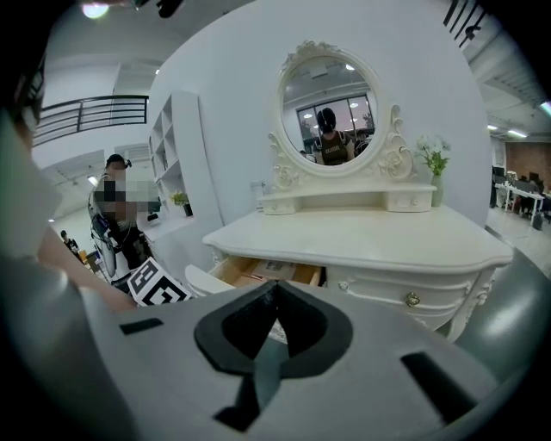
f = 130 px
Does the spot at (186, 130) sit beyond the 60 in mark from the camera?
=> no
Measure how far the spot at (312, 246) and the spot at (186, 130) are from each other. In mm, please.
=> 1263 mm
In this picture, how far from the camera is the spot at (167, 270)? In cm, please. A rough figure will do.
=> 72 cm
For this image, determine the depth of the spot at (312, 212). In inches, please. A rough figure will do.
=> 22 in
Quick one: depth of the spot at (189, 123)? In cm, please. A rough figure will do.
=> 84 cm
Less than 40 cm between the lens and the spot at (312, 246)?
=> yes
